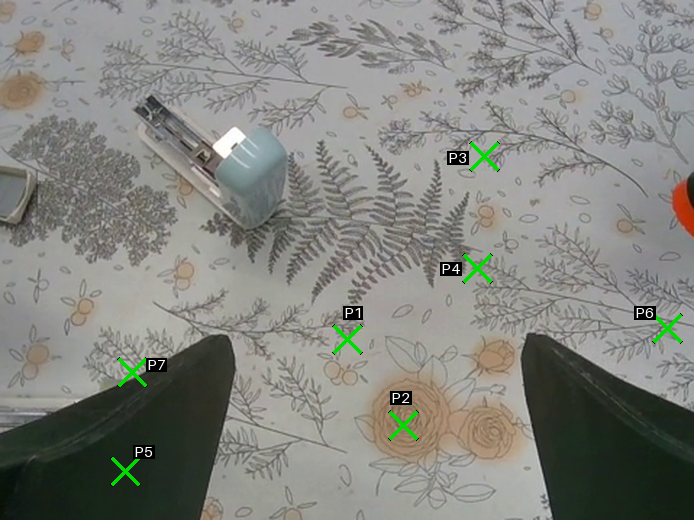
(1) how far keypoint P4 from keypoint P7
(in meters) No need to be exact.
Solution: around 0.20 metres
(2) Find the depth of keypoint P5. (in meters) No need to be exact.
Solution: around 0.09 metres
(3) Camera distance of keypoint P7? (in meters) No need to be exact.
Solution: around 0.32 metres
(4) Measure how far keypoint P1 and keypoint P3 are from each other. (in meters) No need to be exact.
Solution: around 0.14 metres
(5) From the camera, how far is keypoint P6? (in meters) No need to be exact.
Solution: around 0.29 metres
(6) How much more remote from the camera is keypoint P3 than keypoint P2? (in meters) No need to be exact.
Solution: around 0.04 metres
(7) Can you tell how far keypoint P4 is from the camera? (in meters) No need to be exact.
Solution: around 0.32 metres
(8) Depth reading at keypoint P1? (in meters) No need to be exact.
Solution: around 0.31 metres
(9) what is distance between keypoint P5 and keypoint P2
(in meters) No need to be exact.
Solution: around 0.22 metres
